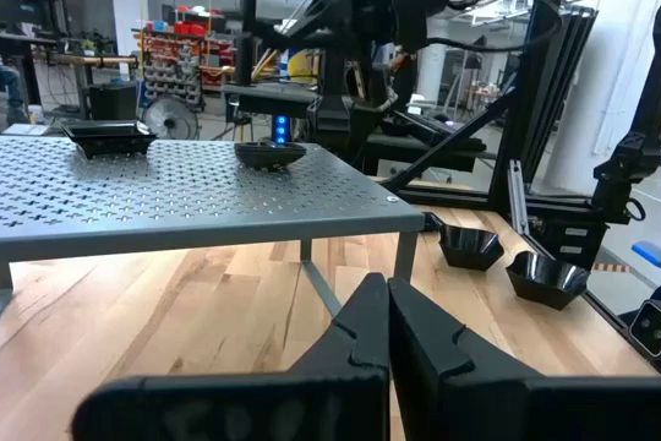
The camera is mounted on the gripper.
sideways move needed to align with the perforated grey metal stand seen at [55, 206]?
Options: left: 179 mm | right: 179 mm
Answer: left: 179 mm
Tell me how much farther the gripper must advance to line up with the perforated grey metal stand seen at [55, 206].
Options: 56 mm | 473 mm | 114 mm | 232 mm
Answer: 114 mm
